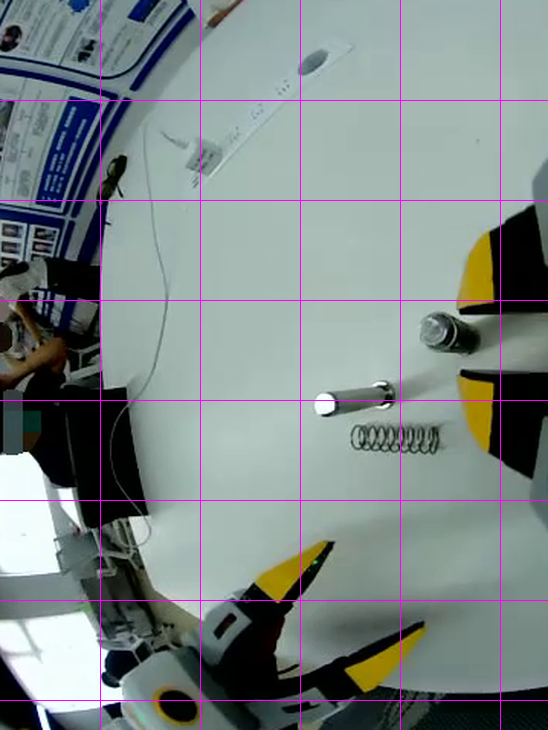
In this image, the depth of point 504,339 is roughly 0.13 m.
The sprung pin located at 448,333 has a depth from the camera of 0.11 m.
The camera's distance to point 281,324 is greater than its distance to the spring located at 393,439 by 0.07 m.
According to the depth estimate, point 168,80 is 1.31 m from the camera.
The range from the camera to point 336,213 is 0.21 m.
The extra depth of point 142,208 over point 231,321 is 0.23 m.
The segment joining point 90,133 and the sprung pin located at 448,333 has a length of 2.44 m.
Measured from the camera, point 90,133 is 1.49 m away.
